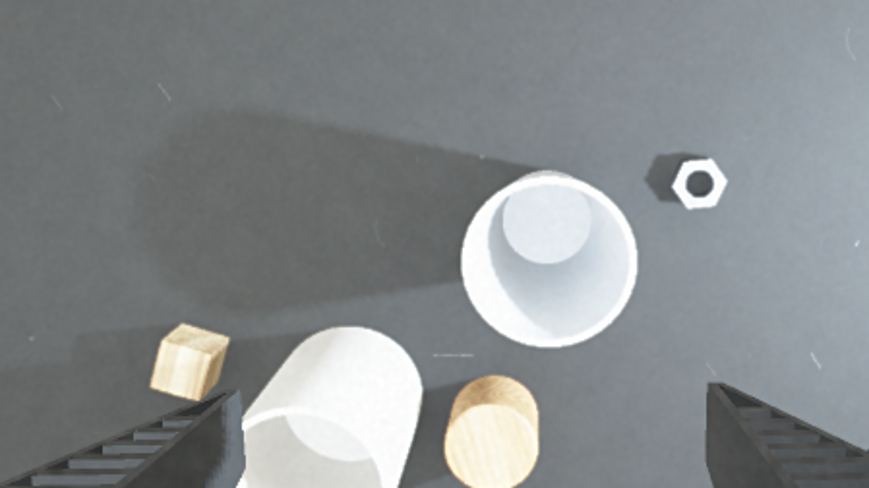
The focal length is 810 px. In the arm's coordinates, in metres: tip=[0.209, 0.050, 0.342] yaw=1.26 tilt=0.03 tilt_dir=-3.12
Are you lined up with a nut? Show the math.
Nut: at (703, 196)
Where the gripper would land: (512, 191)
Gap right in the image ≈ 0.106 m
Gap up in the image ≈ -0.011 m
Image right, in the arm's axes = (cos(yaw), sin(yaw)) = (cos(1.26), sin(1.26)) = (0.306, 0.952)
Image up, in the arm's axes = (-sin(yaw), cos(yaw)) = (-0.952, 0.306)
Move = gap right * image right + gap up * image up = 0.106 * (0.306, 0.952) + (-0.011) * (-0.952, 0.306) = (0.043, 0.098) m
Goal = tip + move = (0.209, 0.050) + (0.043, 0.098) = (0.252, 0.148) m
Length of the move = sqrt(0.043^2 + 0.098^2) = 0.107 m
Lined up (within 0.02 m)? 0.107 >= 0.02, so no
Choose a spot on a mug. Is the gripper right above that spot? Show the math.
Mug: at (320, 465)
Where the gripper would land: (512, 191)
Gap right in the image ≈ -0.114 m
Gap up in the image ≈ -0.167 m
Image right, in the arm's axes = (cos(yaw), sin(yaw)) = (cos(1.26), sin(1.26)) = (0.306, 0.952)
Image up, in the arm's axes = (-sin(yaw), cos(yaw)) = (-0.952, 0.306)
Move = gap right * image right + gap up * image up = -0.114 * (0.306, 0.952) + (-0.167) * (-0.952, 0.306) = (0.124, -0.160) m
Goal = tip + move = (0.209, 0.050) + (0.124, -0.160) = (0.333, -0.110) m
Length of the move = sqrt(0.124^2 + (-0.160)^2) = 0.202 m
Lined up (within 0.02 m)? 0.202 >= 0.02, so no
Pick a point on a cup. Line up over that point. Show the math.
Cup: at (548, 260)
Where the gripper would land: (512, 191)
Gap right in the image ≈ 0.019 m
Gap up in the image ≈ -0.049 m
Image right, in the arm's axes = (cos(yaw), sin(yaw)) = (cos(1.26), sin(1.26)) = (0.306, 0.952)
Image up, in the arm's axes = (-sin(yaw), cos(yaw)) = (-0.952, 0.306)
Move = gap right * image right + gap up * image up = 0.019 * (0.306, 0.952) + (-0.049) * (-0.952, 0.306) = (0.052, 0.003) m
Goal = tip + move = (0.209, 0.050) + (0.052, 0.003) = (0.261, 0.053) m
Length of the move = sqrt(0.052^2 + 0.003^2) = 0.052 m
Already lined up (within 0.02 m)? 0.052 >= 0.02, so no
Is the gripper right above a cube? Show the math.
Cube: at (188, 363)
Where the gripper would land: (512, 191)
Gap right in the image ≈ -0.180 m
Gap up in the image ≈ -0.099 m
Image right, in the arm's axes = (cos(yaw), sin(yaw)) = (cos(1.26), sin(1.26)) = (0.306, 0.952)
Image up, in the arm's axes = (-sin(yaw), cos(yaw)) = (-0.952, 0.306)
Move = gap right * image right + gap up * image up = -0.180 * (0.306, 0.952) + (-0.099) * (-0.952, 0.306) = (0.039, -0.202) m
Goal = tip + move = (0.209, 0.050) + (0.039, -0.202) = (0.248, -0.152) m
Length of the move = sqrt(0.039^2 + (-0.202)^2) = 0.206 m
Lined up (within 0.02 m)? 0.206 >= 0.02, so no
